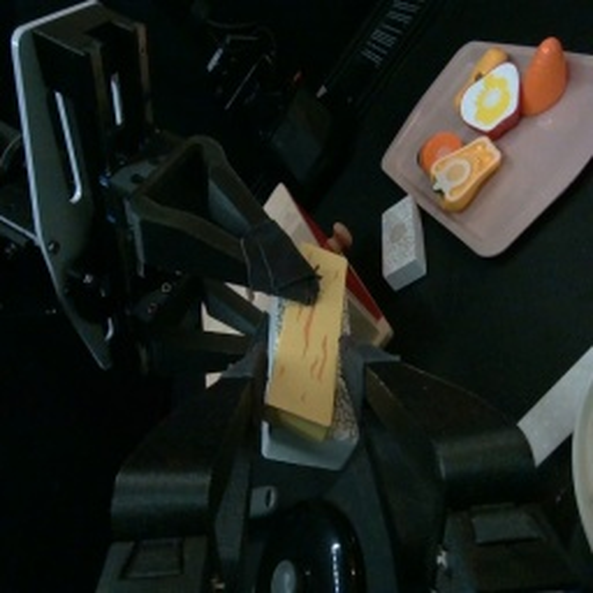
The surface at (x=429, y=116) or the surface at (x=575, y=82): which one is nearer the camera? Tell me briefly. The surface at (x=575, y=82), it seems.
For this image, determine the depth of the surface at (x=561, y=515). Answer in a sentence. That's 214 mm.
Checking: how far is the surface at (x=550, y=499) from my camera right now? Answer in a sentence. It's 221 mm away.
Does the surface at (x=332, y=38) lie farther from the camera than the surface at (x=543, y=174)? Yes
